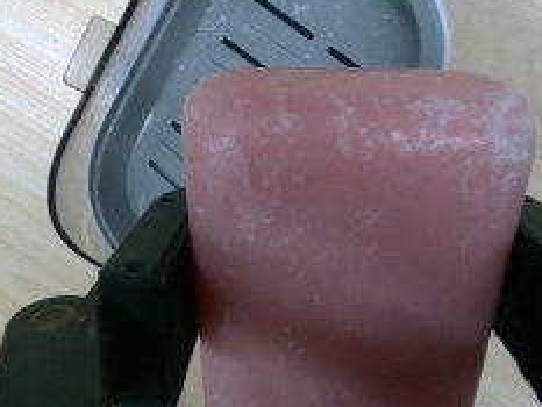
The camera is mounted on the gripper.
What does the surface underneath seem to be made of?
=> Light-coloured wood or wood-look material.
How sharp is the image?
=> Somewhat soft and low-resolution.
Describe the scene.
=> A pink, rounded block that looks like a bar of soap is held between two black gripper fingers. Behind it, a grey slotted dish with a clear, dark-edged rim sits on a pale wood-grain surface. Both the block and the dish have whitish marks on them.
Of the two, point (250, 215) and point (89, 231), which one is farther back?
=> Point (89, 231)
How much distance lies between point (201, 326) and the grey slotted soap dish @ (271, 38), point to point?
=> 9.9 cm
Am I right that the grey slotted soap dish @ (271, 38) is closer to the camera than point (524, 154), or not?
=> No
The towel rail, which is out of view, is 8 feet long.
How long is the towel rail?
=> The towel rail is 8 feet long.
